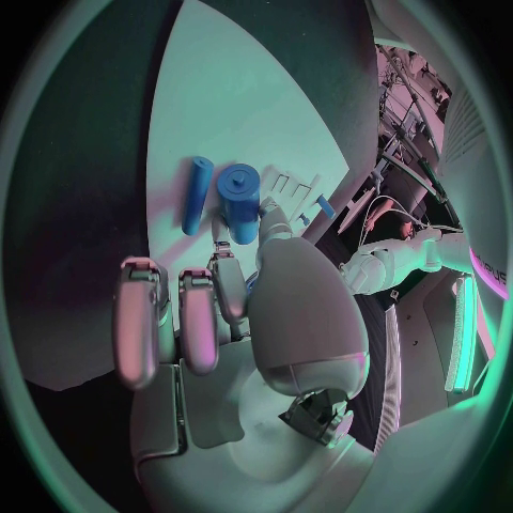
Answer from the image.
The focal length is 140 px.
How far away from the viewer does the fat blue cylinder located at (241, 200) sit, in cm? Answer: 10.2 centimetres.
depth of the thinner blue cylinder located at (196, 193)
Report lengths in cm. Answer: 9.1 centimetres or so.
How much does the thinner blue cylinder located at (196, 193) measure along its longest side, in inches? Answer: It's 2.0 inches long.
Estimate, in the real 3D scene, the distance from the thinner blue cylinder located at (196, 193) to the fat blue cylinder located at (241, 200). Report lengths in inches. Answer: Looks like 1.3 inches.
